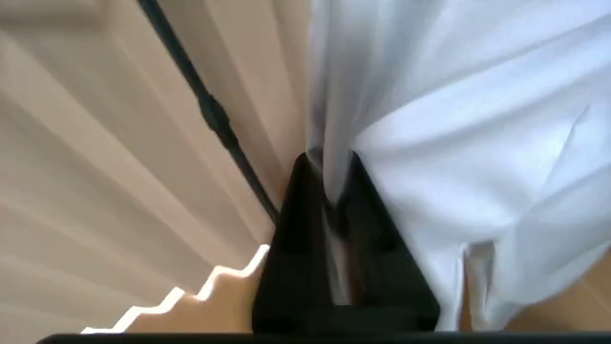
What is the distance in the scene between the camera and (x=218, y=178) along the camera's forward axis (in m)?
0.85

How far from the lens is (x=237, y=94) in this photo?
706mm

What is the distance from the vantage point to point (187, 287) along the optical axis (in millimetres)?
1149

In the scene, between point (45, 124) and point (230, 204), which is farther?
point (230, 204)

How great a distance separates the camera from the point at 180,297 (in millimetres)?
1185

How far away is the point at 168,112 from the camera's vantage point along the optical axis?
66.8cm

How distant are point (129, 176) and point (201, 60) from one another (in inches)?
12.88

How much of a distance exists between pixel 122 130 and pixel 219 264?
0.69 m

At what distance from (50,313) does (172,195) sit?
0.70 m

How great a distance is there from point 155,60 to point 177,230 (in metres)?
0.56

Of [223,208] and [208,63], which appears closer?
[208,63]

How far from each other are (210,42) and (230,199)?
1.554ft

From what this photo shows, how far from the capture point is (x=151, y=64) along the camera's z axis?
1.892 ft

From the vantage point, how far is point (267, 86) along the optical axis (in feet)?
2.38

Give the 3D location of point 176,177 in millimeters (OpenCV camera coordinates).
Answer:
(-318, 15, 766)

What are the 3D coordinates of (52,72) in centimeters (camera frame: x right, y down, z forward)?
(-41.1, -16.0, 50.2)

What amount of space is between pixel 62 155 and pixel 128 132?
16.3cm

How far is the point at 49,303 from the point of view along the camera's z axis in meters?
0.97

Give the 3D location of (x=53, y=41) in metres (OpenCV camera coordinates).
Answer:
(-0.398, -0.204, 0.489)

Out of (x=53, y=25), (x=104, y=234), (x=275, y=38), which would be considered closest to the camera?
(x=53, y=25)

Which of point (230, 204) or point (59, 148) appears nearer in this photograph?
point (59, 148)

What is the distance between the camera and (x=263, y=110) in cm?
77.8

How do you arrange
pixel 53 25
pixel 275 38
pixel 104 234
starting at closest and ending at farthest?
1. pixel 53 25
2. pixel 275 38
3. pixel 104 234
